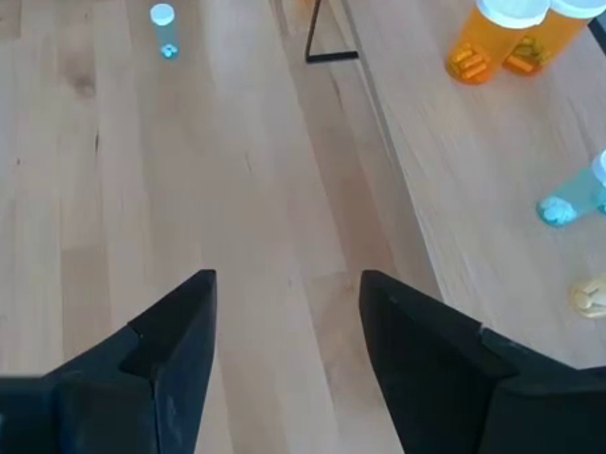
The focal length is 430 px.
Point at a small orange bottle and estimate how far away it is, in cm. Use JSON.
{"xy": [510, 10], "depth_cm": 29.3}
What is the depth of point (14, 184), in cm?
46.7
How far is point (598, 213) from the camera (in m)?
0.296
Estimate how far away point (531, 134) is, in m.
0.323
